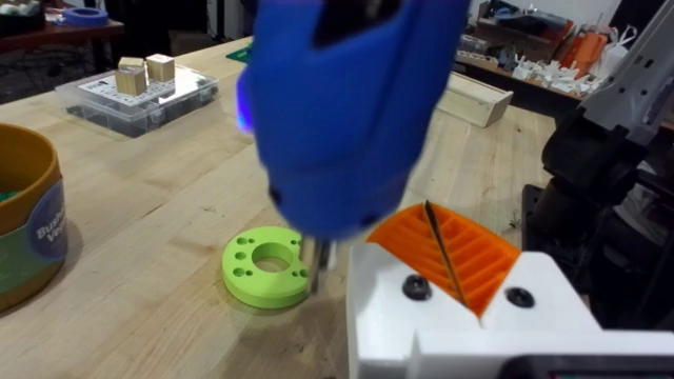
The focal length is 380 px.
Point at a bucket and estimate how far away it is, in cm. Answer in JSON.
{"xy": [25, 220], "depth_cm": 27.2}
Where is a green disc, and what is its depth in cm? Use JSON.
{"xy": [266, 267], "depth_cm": 36.6}
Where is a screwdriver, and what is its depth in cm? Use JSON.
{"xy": [348, 105], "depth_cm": 7.2}
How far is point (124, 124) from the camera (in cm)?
52.6
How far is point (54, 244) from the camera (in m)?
0.308
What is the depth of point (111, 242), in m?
0.364
